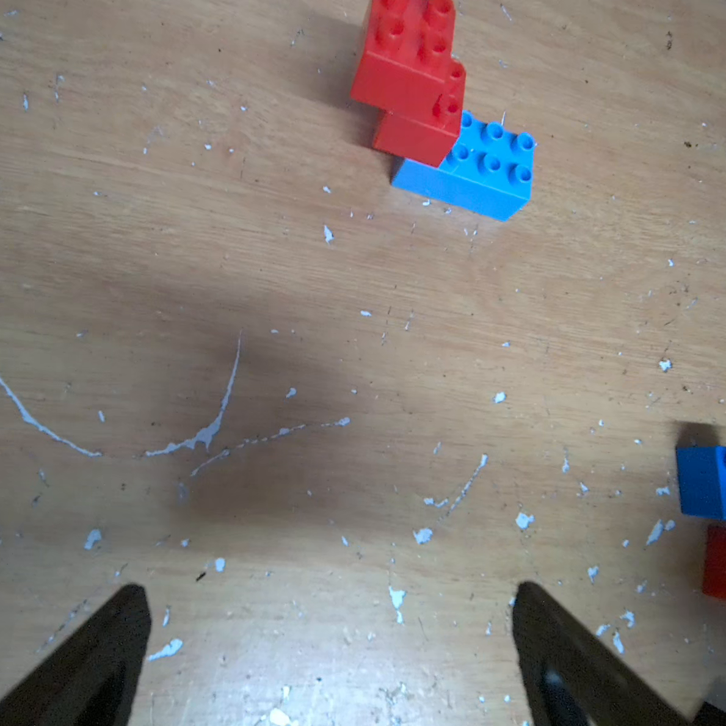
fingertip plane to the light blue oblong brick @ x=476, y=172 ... 14.6 cm.
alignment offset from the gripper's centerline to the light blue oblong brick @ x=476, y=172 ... Right 7.2 cm, then up 7.8 cm.
